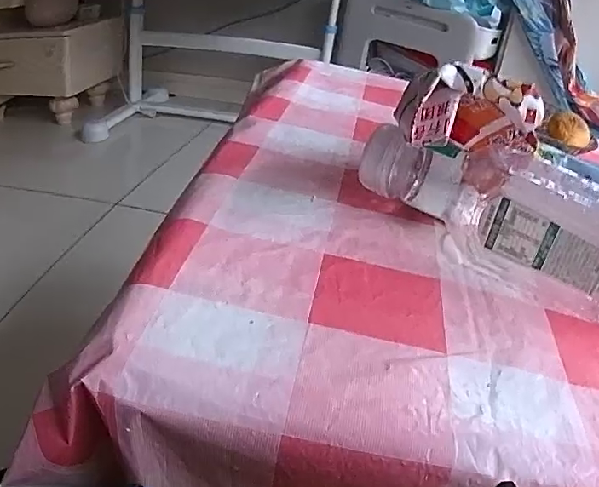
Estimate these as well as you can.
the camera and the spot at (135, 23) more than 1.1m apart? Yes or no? Yes
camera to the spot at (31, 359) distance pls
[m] 0.724m from the camera.
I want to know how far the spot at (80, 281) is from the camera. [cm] I'd estimate 89.9cm.
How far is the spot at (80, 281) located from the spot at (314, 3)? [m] I'd say 1.064m.
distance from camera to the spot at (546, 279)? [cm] 23.7cm, roughly.
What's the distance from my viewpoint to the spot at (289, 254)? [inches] The camera is 9.5in from the spot at (289, 254).
